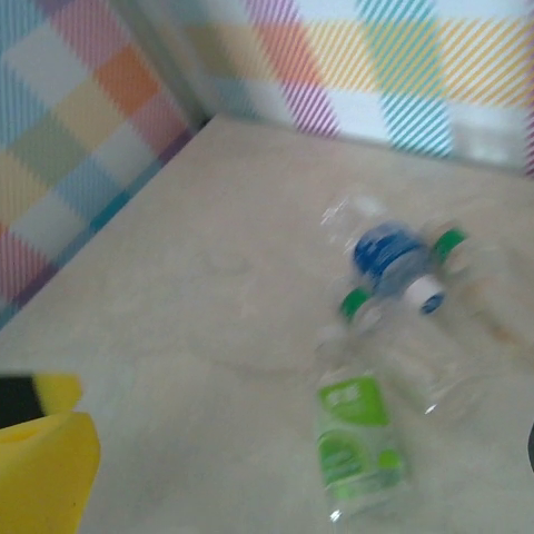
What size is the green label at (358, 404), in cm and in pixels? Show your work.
Actual span ≈ 4.1 cm
Endpoints: (331, 413), (381, 398)
Span in pixels = √((381 − 331)² + (413 − 398)²) = 52 px
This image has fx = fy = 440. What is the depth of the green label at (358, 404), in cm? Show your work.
Distance = focal length × actual span / span in pixels = 440 × 4.1 / 52 = 34.7 cm
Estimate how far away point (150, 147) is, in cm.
80.3
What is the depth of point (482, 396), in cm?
35.7
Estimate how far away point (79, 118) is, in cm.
69.5
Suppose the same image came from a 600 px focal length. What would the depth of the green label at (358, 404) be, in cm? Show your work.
Distance = focal length × actual span / span in pixels = 600 × 4.1 / 52 = 47.3 cm
